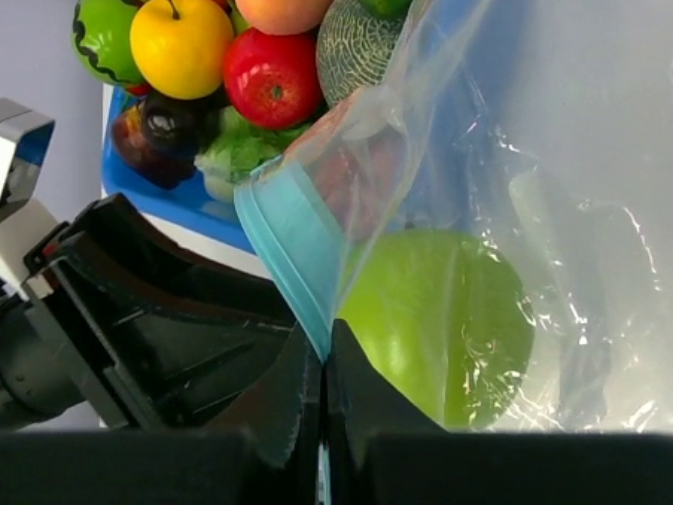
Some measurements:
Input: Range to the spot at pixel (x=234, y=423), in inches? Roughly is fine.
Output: 3 inches
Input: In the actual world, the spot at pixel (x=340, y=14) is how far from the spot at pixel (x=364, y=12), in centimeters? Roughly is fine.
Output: 2 centimeters
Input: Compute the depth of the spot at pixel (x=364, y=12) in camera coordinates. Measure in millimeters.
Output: 362 millimeters
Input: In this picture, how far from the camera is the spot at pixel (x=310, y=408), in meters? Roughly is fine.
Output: 0.09 meters
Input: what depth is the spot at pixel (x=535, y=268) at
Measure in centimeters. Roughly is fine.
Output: 28 centimeters
